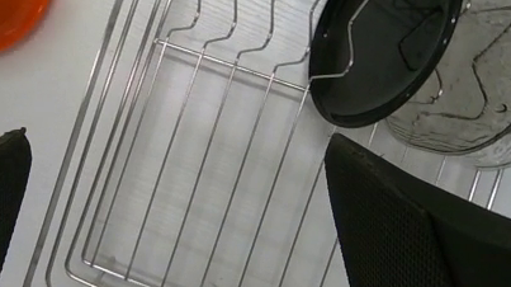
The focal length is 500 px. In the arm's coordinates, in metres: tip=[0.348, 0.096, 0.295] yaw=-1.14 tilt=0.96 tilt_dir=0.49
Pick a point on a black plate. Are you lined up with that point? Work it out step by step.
Black plate: at (387, 24)
Going straight down, the gripper lands at: (220, 132)
Error right in the picture ≈ 0.116 m
Error up in the picture ≈ 0.073 m
Picture right, in the arm's axes = (cos(yaw), sin(yaw)) = (cos(-1.14), sin(-1.14)) = (0.418, -0.909)
Picture up, in the arm's axes = (-sin(yaw), cos(yaw)) = (0.909, 0.418)
Move = error right · picture right + error up · picture up = 0.116 · (0.418, -0.909) + 0.073 · (0.909, 0.418) = (0.115, -0.075) m
Target = tip + move = (0.348, 0.096) + (0.115, -0.075) = (0.463, 0.021) m
Length of the move = √(0.115² + (-0.075)²) = 0.137 m
Lined up (within 0.02 m)? 0.137 ≥ 0.02, so no
